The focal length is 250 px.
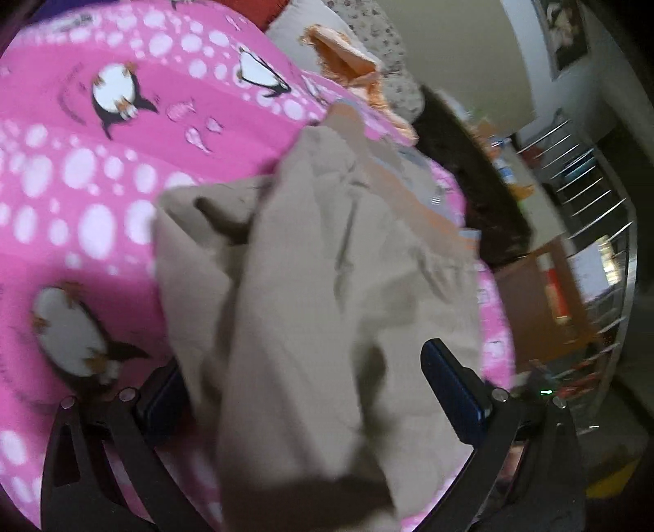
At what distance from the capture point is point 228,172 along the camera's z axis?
0.434ft

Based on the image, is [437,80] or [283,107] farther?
[437,80]

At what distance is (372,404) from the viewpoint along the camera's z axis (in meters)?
0.12

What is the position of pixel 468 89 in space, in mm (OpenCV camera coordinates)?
(923, -1081, 1016)

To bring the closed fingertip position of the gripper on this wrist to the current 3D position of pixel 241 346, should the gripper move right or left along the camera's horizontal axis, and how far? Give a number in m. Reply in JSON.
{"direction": "left", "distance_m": 0.022}

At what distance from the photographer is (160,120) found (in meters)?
0.10

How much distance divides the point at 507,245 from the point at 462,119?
2.546 ft

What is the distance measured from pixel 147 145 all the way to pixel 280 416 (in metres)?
0.14

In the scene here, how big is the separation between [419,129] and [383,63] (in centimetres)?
48.4

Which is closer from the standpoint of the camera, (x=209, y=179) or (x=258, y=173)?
(x=209, y=179)

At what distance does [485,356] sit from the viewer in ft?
1.37

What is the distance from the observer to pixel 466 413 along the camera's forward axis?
61mm

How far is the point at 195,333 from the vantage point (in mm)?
82

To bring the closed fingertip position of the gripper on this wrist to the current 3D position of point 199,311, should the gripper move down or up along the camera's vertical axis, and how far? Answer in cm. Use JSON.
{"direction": "up", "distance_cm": 1.9}

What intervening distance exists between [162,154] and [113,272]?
0.07m

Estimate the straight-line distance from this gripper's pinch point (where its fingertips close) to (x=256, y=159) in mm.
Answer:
113

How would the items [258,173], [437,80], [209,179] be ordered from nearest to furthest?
[209,179], [258,173], [437,80]

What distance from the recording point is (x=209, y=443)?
0.07 metres

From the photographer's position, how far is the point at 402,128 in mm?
638

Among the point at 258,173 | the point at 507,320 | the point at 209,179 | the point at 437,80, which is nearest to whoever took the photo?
the point at 209,179

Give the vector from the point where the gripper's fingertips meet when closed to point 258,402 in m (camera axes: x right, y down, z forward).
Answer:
(-0.017, 0.004, -0.065)

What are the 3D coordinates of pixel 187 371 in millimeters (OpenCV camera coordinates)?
(-47, 37, 78)

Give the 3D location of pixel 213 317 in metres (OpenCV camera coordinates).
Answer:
(-0.036, 0.017, 0.083)

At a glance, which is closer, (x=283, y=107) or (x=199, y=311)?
(x=199, y=311)

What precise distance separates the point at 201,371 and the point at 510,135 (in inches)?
94.59

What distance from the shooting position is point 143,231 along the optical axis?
0.296 feet
